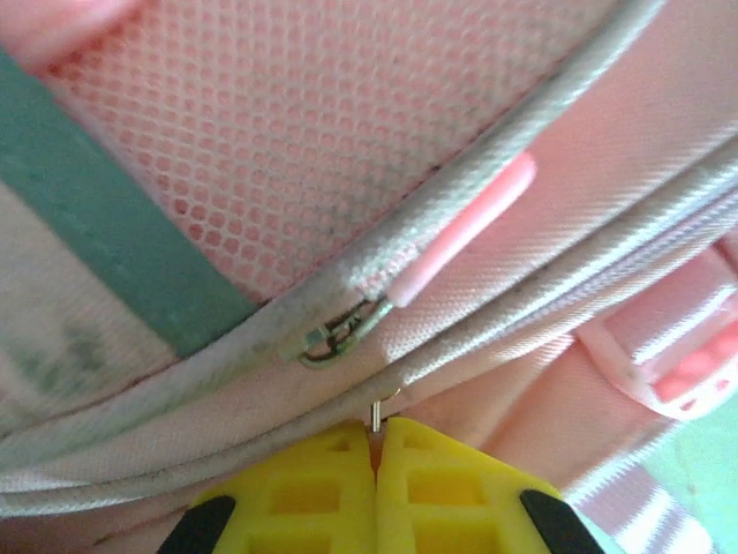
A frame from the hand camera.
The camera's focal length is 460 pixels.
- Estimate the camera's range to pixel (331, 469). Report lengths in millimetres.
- 71 millimeters, roughly.
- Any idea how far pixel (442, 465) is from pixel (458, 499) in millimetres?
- Around 6 millimeters.
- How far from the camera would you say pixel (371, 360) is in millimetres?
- That's 72 millimeters.
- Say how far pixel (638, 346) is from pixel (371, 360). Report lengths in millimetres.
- It comes to 60 millimeters.
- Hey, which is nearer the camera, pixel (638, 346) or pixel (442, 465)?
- Closer: pixel (442, 465)
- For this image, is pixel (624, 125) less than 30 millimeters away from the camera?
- no
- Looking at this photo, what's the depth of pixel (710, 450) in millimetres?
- The camera is 166 millimeters from pixel (710, 450).
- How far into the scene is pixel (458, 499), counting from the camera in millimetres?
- About 72 millimeters.
